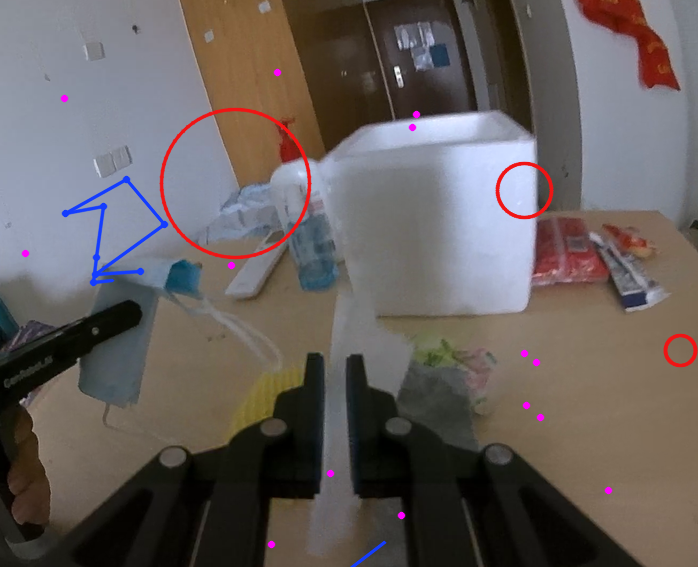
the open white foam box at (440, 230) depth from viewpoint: 10.0 inches
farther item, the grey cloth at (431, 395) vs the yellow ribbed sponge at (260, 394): the yellow ribbed sponge
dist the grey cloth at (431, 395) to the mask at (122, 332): 8.4 inches
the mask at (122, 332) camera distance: 6.9 inches
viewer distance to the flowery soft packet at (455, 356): 9.4 inches
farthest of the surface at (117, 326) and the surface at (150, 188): the surface at (150, 188)
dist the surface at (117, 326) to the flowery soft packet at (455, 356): 9.5 inches
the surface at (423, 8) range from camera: 105.2 inches
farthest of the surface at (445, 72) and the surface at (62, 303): the surface at (445, 72)
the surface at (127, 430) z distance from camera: 10.2 inches
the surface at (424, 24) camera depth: 110.1 inches
